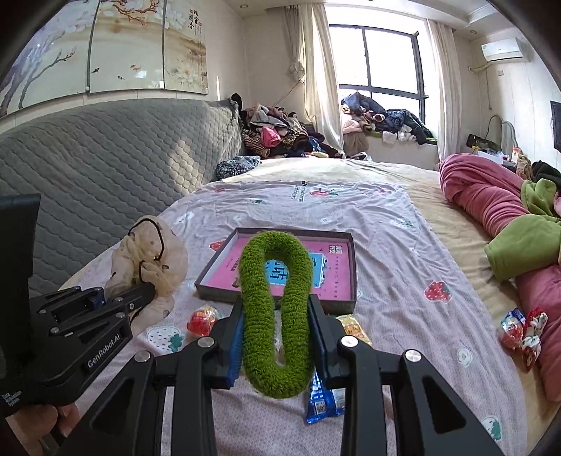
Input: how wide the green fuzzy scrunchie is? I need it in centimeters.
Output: 3.0 centimetres
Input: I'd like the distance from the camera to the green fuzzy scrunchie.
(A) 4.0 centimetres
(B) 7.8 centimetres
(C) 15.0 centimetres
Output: B
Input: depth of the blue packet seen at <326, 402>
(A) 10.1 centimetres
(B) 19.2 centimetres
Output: B
